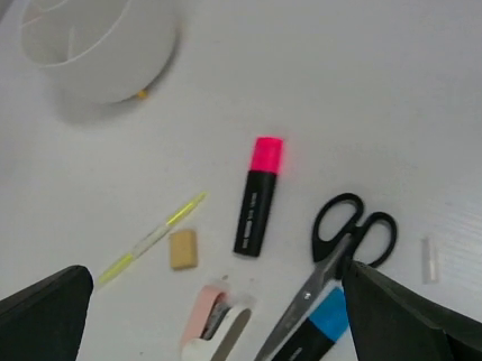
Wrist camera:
**How far are the tips of the gripper jaws from the scissors located at (333, 255)? No need to be exact.**
21 cm

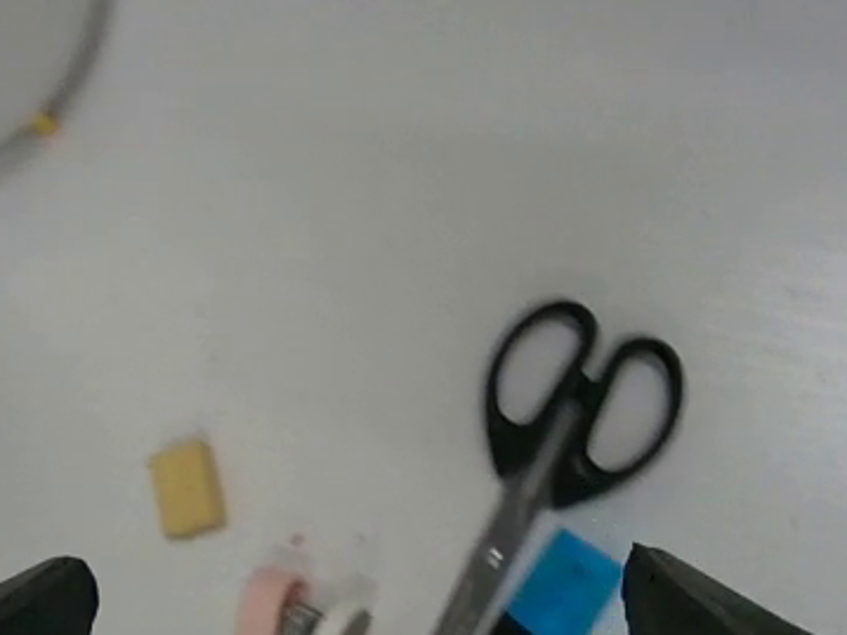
**How far are the tips of the gripper jaws from the blue-capped highlighter located at (555, 610)? No need to be exact.**
15 cm

